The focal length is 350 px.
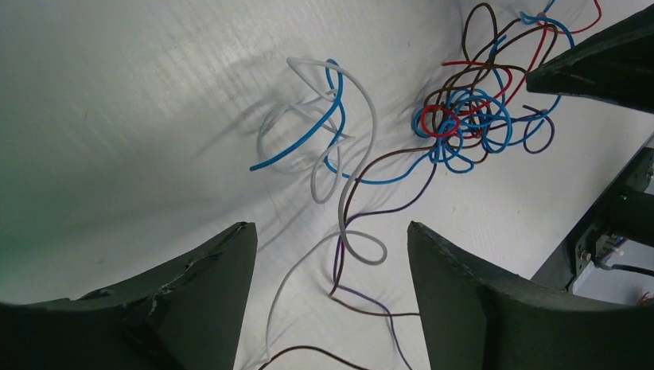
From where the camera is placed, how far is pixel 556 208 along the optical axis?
0.346 metres

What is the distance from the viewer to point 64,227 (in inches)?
5.43

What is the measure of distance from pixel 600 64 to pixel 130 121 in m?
0.212

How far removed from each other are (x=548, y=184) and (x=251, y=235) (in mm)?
309

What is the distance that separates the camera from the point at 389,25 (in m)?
0.188

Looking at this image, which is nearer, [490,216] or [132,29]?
[132,29]

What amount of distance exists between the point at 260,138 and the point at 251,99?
0.061ft

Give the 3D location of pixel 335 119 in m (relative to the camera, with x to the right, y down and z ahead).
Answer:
(0.005, -0.035, 0.188)

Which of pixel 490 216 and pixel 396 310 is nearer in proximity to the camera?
pixel 396 310

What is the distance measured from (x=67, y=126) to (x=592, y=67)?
230mm

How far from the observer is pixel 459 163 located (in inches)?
9.81

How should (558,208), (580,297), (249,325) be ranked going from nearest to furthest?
(580,297), (249,325), (558,208)

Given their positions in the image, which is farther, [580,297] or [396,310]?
[396,310]

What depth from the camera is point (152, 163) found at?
0.148 metres

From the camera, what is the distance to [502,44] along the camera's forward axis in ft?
0.779

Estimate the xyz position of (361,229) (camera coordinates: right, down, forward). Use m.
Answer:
(0.022, 0.029, 0.220)

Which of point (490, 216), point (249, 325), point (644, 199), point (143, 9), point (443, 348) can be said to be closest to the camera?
point (443, 348)

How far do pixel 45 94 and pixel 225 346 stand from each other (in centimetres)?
11.0

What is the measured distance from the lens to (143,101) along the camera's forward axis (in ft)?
0.459

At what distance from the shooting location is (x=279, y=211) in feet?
0.611

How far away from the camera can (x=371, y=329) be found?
253 mm

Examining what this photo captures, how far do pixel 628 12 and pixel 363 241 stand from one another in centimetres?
33.9

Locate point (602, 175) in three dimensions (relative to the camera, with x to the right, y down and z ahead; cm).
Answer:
(32.6, -1.1, 39.0)
